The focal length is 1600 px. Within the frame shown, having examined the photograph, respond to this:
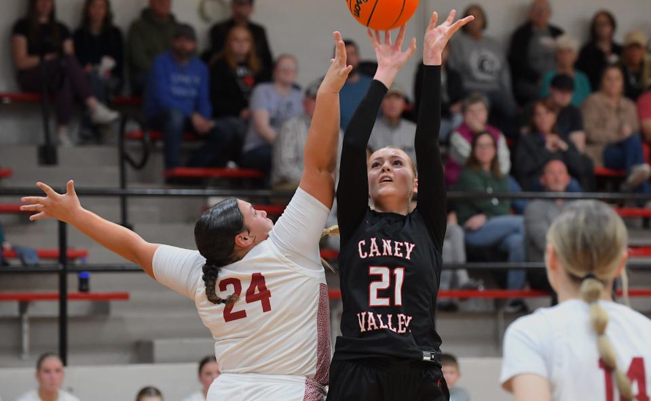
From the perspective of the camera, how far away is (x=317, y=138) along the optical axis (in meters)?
5.23

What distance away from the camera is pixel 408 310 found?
16.9ft

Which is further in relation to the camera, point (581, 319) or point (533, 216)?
point (533, 216)

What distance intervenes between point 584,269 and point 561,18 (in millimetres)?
13808

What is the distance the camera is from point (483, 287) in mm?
11954

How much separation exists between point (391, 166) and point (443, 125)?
8739 mm

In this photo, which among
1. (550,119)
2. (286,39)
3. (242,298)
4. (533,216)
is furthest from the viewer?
(286,39)

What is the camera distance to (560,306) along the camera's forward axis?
3.82 metres

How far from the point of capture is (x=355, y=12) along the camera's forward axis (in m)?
6.02

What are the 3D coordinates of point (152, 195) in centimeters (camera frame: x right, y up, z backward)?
(-103, 3, -953)

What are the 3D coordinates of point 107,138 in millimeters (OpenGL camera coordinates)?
(-1955, 554, -14352)

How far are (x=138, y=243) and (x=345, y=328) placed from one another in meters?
0.81

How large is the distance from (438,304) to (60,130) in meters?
4.28

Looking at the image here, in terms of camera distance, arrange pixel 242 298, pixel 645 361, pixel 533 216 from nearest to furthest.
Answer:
pixel 645 361
pixel 242 298
pixel 533 216

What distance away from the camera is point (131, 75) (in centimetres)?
1453

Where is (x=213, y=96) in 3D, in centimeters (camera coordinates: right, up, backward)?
(-99, 92, -1411)

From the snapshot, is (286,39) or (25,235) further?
(286,39)

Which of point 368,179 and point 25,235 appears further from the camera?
point 25,235

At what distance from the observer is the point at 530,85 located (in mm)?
15529

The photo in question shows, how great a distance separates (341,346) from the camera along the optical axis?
17.1 ft

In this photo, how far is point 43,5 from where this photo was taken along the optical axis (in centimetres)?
1368

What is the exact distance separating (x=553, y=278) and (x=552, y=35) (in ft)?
41.6

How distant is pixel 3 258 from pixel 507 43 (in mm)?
7830
